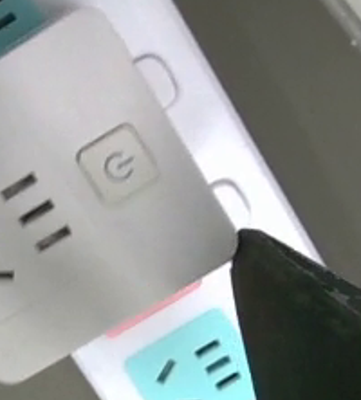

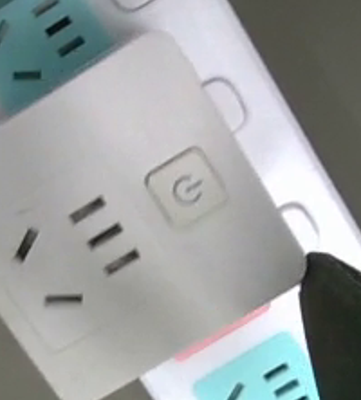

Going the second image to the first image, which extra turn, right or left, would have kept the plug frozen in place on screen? Left.
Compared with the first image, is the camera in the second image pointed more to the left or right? Left.
